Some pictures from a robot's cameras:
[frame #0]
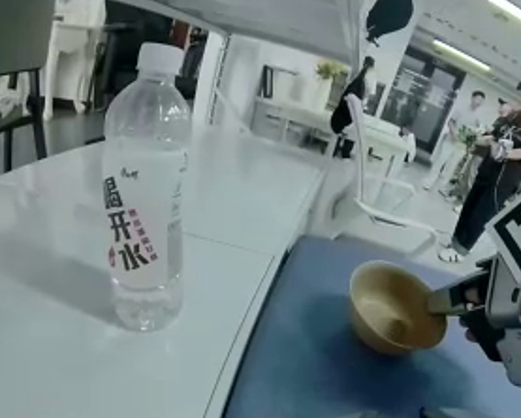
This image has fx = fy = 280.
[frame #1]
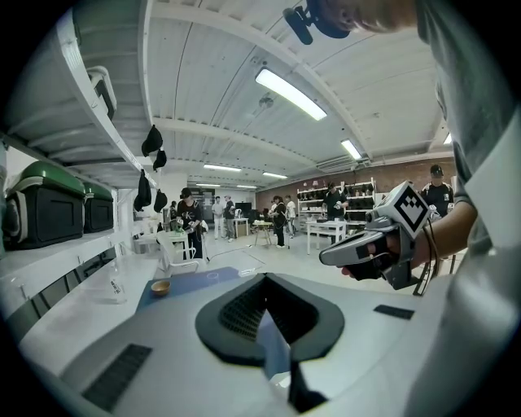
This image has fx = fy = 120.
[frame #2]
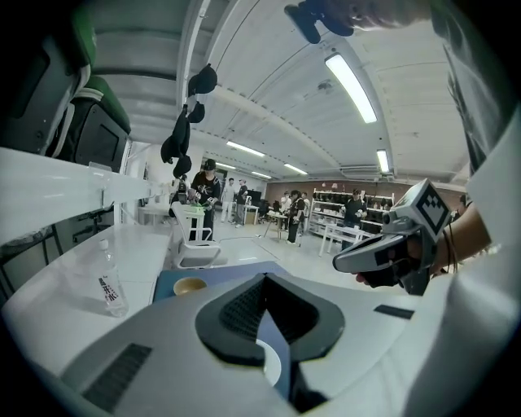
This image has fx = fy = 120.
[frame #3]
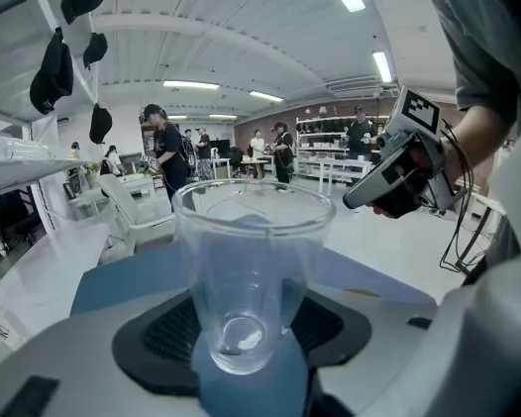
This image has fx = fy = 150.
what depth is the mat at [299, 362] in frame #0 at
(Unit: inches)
9.3 inches
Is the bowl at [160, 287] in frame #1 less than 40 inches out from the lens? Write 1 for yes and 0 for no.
1
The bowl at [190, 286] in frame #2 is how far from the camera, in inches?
15.1 inches
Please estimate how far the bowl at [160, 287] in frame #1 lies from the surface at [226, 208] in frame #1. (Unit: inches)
150.3 inches
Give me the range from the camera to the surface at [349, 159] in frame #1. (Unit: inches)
125.8 inches
